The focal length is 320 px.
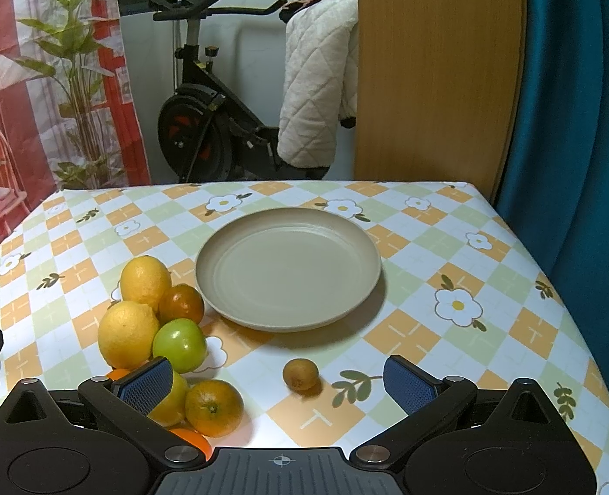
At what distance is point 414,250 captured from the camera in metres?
0.391

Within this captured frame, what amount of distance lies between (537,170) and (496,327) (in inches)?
14.05

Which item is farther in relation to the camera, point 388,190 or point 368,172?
point 368,172

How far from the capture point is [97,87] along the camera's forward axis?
0.858 meters

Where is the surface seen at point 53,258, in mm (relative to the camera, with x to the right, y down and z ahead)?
(-380, 7, 387)

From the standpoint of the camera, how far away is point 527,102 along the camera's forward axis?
16.72 inches

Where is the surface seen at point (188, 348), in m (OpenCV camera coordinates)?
(-0.092, 0.079, 0.236)

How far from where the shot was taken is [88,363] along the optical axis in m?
0.252

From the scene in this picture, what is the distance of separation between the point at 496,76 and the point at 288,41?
1.961 feet

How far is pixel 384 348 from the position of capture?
0.276 meters

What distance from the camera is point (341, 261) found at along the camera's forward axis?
364mm

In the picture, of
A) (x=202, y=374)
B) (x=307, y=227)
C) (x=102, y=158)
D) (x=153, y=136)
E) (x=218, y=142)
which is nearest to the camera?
(x=202, y=374)

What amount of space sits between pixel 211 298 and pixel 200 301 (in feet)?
0.083

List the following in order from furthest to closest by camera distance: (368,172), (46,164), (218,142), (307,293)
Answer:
(218,142)
(46,164)
(368,172)
(307,293)

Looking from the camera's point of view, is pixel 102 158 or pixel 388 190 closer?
pixel 388 190

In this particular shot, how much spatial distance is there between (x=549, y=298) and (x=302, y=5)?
1037 mm

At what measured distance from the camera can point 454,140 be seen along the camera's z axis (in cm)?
55.6

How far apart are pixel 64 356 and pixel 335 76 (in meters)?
0.784

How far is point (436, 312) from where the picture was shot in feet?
1.014

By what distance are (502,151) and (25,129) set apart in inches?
49.11

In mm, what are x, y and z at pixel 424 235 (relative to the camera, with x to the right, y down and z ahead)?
(161, -19, 417)

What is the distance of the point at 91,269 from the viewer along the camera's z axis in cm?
36.5

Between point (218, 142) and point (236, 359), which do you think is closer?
point (236, 359)
